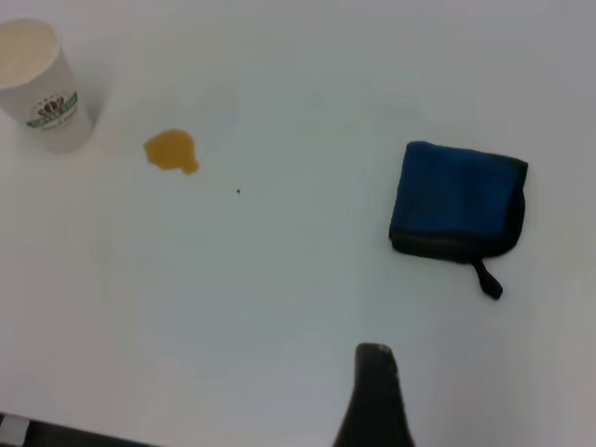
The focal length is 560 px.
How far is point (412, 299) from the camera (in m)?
0.50
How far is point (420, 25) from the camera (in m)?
0.65
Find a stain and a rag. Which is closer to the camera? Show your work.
Stain: pixel (172, 151), depth: about 59.6 cm
Rag: pixel (456, 203), depth: about 52.0 cm
Compare the depths: 52.0 < 59.6
Answer: rag
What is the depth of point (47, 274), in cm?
54.1
